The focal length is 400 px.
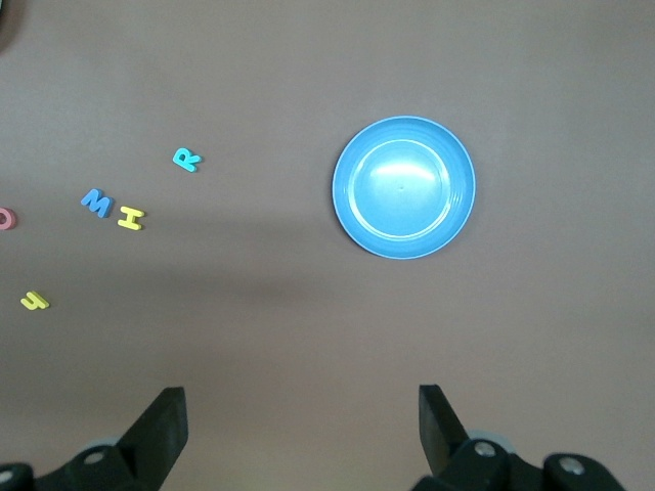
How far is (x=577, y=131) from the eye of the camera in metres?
0.55

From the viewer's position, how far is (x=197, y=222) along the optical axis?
1.904ft

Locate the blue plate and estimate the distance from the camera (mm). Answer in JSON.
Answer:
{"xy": [404, 185], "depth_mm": 559}

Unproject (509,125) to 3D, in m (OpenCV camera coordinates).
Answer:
(0.250, -0.170, 0.550)

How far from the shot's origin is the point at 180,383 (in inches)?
24.50

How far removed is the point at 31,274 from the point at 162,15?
0.43m

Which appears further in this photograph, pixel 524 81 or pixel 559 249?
pixel 559 249

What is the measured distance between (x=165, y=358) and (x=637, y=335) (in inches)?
28.54

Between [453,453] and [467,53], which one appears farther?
[467,53]

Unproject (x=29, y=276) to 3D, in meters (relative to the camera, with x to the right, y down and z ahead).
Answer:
(-0.459, 0.045, 0.599)

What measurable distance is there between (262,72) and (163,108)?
15.0 cm

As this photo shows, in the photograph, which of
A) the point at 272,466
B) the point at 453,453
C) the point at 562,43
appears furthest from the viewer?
the point at 272,466

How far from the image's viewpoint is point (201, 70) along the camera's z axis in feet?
1.79

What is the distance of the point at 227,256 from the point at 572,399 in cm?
57.8

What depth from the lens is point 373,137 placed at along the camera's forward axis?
21.43 inches

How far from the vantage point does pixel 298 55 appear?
0.54 meters

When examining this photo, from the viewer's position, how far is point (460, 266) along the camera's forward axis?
0.58m

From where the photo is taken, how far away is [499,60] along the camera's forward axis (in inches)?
21.11
